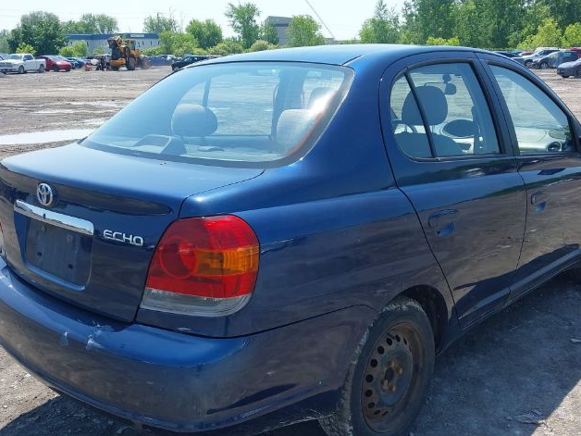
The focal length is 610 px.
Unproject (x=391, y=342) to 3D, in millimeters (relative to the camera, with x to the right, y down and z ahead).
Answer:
(450, 551, 2668)

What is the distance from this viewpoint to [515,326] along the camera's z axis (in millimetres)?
4055

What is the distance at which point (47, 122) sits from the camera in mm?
15301

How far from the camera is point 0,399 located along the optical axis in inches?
127

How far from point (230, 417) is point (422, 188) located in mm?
1314

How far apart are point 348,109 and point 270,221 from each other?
0.72m

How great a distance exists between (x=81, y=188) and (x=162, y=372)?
778 mm

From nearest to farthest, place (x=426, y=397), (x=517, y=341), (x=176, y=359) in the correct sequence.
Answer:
(x=176, y=359) < (x=426, y=397) < (x=517, y=341)

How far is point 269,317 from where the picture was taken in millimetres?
2072

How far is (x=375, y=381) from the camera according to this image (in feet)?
8.56

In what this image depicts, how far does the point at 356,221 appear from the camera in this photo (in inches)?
92.7

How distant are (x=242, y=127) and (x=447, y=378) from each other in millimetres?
1820

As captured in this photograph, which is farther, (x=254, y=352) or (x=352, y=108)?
(x=352, y=108)

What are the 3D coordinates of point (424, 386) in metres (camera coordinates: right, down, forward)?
(0.65, 0.81, 2.89)

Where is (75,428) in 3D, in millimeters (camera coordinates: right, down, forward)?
(-1050, 1026, 2961)

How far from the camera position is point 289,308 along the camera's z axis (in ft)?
6.96

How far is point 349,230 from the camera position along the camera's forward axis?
2.32m

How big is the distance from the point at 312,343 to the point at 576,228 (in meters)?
2.67

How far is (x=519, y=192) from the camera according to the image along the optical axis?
3341mm

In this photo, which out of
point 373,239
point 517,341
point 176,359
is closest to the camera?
point 176,359

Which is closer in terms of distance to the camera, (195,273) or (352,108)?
(195,273)

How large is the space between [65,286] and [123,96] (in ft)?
77.5

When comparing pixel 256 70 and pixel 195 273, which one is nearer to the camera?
pixel 195 273
